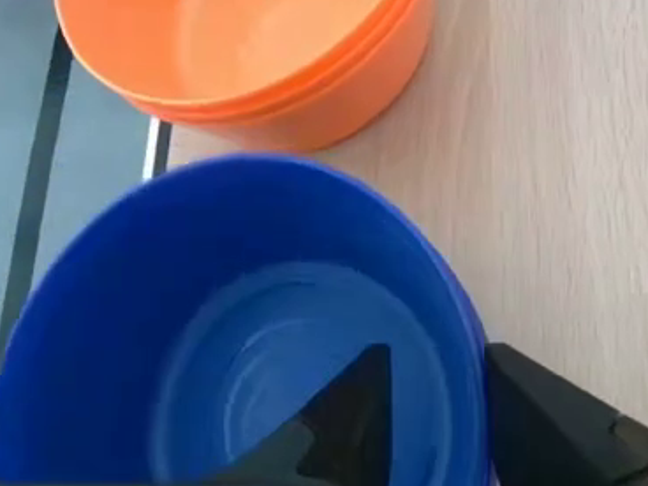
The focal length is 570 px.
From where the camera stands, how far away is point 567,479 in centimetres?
6.4

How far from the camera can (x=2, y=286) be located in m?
1.444

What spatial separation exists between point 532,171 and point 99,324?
0.427 feet

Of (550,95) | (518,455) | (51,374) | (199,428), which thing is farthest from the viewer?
(550,95)

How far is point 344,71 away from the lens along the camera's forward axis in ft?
0.533

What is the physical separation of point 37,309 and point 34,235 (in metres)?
1.461

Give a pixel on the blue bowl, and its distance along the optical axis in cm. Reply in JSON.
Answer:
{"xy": [238, 391], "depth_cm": 16.0}

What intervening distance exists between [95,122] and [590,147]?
4.863ft

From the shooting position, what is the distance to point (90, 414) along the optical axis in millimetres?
143

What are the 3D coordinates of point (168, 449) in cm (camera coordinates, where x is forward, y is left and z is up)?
(15.6, 4.2, -5.6)

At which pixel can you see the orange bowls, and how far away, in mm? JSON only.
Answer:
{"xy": [252, 32], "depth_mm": 220}

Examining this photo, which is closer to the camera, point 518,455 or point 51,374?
point 518,455

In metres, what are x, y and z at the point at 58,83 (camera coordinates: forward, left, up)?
(1.565, 0.670, 0.404)

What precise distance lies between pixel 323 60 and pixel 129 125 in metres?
1.389

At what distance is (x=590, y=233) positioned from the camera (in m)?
0.162

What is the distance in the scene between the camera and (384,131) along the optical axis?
19.6 centimetres

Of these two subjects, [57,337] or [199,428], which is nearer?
[57,337]

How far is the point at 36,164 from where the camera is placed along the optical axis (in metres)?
1.516

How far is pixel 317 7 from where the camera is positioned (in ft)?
0.710
